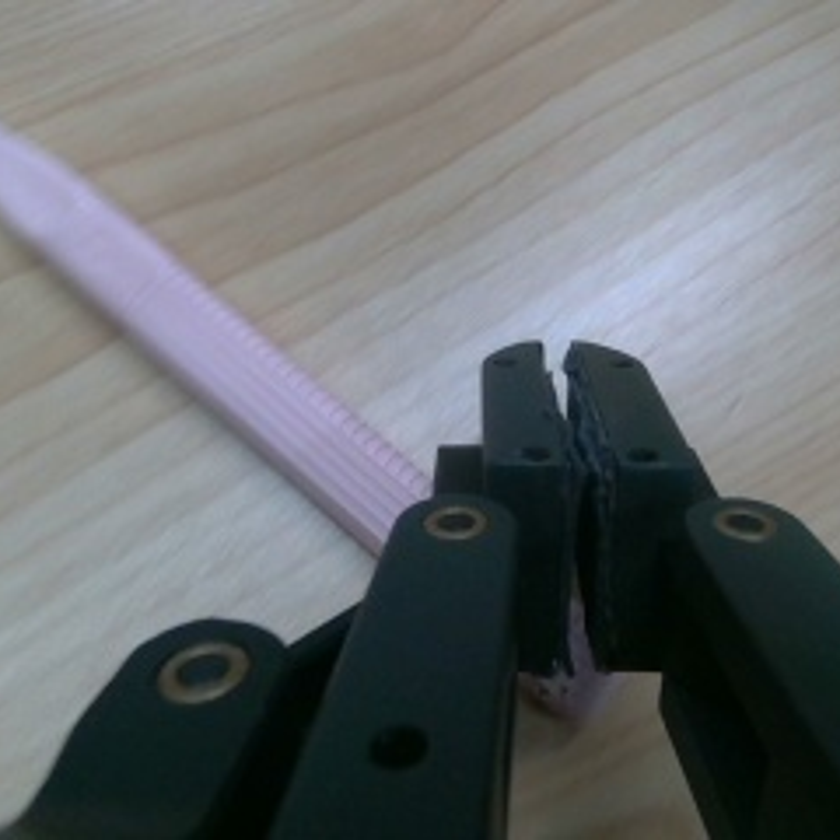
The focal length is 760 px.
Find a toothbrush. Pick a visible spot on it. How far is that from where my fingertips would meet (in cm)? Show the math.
Where the fingertips would meet: at (575, 433), depth ≈ 11.2 cm
Toothbrush: at (330, 453), depth ≈ 10.8 cm
Forward = object depth - fingertip depth = 10.8 - 11.2 = -0.4 cm
Right of the fingertips ≈ -3.5 cm
Down from the fingertips ≈ 0.3 cm
Distance = sqrt(forward^2 + right^2 + down^2) = sqrt((-0.4)^2 + (-3.5)^2 + 0.3^2) = 3.5 cm
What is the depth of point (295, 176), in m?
0.124
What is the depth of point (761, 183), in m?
0.132
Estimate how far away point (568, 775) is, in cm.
10.0
